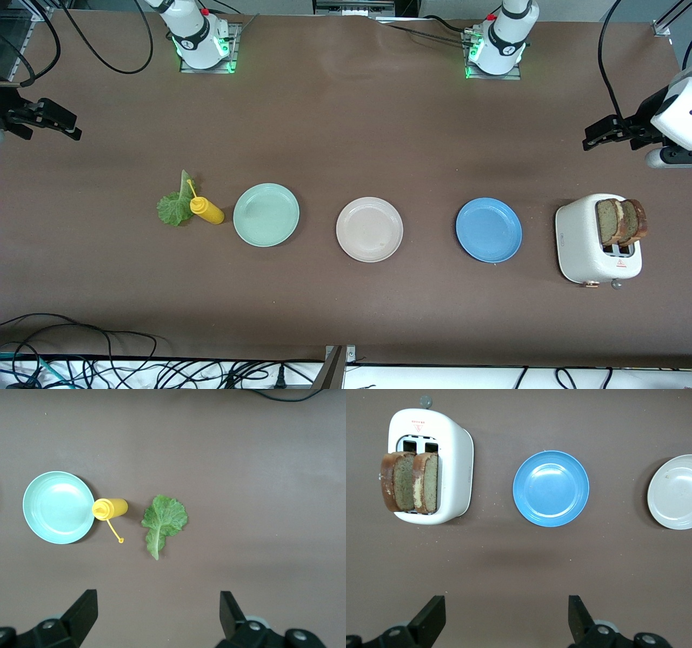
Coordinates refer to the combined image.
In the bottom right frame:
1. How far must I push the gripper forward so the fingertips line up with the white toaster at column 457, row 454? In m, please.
To be level with the white toaster at column 457, row 454, the gripper must still advance 0.264 metres.
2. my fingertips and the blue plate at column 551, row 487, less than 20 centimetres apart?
No
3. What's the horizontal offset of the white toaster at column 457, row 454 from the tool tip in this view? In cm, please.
Taken left-right from the claw, the white toaster at column 457, row 454 is located 11.6 centimetres left.
